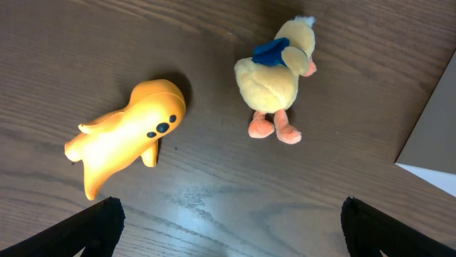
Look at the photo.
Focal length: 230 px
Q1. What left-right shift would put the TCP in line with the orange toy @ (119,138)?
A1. Maybe 11.4 centimetres left.

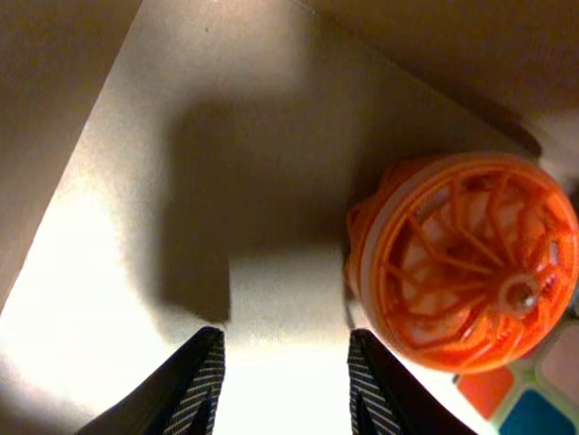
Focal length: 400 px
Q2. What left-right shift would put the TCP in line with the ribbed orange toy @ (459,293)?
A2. Maybe 3.9 centimetres right.

